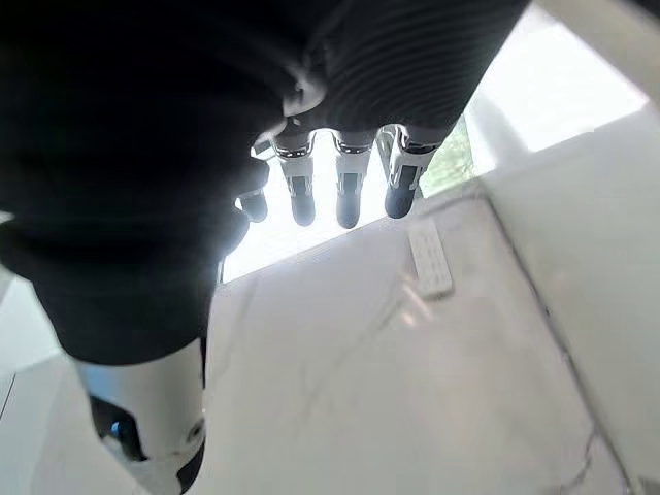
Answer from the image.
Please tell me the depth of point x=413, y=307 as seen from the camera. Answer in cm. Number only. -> 79.8
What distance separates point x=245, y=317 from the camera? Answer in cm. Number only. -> 105.5
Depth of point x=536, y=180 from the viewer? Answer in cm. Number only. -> 56.3
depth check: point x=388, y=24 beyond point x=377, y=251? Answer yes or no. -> No.
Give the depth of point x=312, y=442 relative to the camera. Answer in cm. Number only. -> 77.1
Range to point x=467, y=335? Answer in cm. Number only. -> 72.1
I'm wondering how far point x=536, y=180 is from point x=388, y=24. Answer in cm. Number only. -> 62.0
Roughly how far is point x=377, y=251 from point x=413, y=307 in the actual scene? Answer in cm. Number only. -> 19.1
